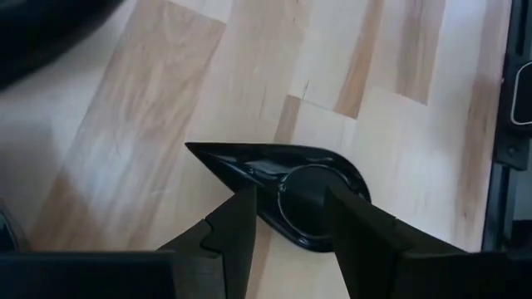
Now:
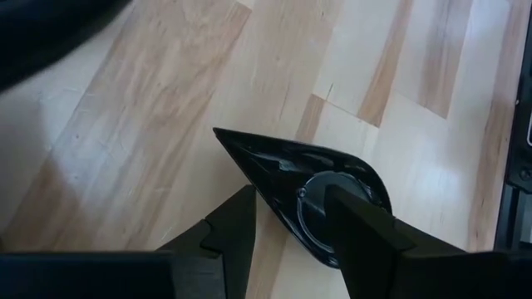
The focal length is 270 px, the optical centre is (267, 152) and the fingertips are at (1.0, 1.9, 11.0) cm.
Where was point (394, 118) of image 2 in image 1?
[371, 108]
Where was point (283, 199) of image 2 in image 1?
[262, 196]
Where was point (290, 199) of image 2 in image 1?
[270, 195]
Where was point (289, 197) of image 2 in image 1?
[269, 193]
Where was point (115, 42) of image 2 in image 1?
[107, 70]
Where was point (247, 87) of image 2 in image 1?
[226, 95]
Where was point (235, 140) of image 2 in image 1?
[210, 151]
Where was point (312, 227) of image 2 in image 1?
[294, 219]
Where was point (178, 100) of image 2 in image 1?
[165, 114]
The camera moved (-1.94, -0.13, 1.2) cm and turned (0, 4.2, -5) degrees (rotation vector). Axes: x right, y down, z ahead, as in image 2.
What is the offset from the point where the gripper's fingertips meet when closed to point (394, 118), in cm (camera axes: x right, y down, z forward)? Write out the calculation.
Match in image 1: (371, 108)
Lens distortion: small
Corrected for the turn = (371, 108) rotated by (0, -4.2, 5) degrees = (352, 117)
Parallax in x = 352 - 394 = -42 px
Pixels from centre = 352 - 267 = 85 px
Depth = (focal length * move right - pixels from centre * move ahead) / parallax = (270 * (-1.94) - 85 * 1.2) / (-42) = (-523.8 - 102) / (-42) = -625.8 / (-42) = 14.9 cm
Right of the camera = (x - centre x) * depth / focal length = (394 - 267) * 14.9 / 270 = 7.0 cm
Down from the camera = (y - centre y) * depth / focal length = (118 - 152) * 14.9 / 270 = -1.9 cm
Offset = (right, down, depth) - fingertips = (7.0, -1.9, 14.9) - (1.0, 1.9, 11.0) = (6.0, -3.8, 3.9) cm
Is that point where the fingertips would close? no
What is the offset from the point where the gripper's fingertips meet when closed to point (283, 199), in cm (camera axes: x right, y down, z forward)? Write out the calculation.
Match in image 1: (262, 196)
Lens distortion: small
Corrected for the turn = (262, 196) rotated by (0, -4.2, 5) degrees = (238, 195)
Parallax in x = 238 - 283 = -45 px
Pixels from centre = 238 - 267 = -29 px
Depth = (focal length * move right - pixels from centre * move ahead) / parallax = (270 * (-1.94) - (-29) * 1.2) / (-45) = (-523.8 - (-34.8)) / (-45) = -489 / (-45) = 10.9 cm
Right of the camera = (x - centre x) * depth / focal length = (283 - 267) * 10.9 / 270 = 0.6 cm
Down from the camera = (y - centre y) * depth / focal length = (199 - 152) * 10.9 / 270 = 1.9 cm
Offset = (right, down, depth) - fingertips = (0.6, 1.9, 10.9) - (1.0, 1.9, 11.0) = (-0.4, 0.0, -0.1) cm
Is that point where the fingertips would close? yes
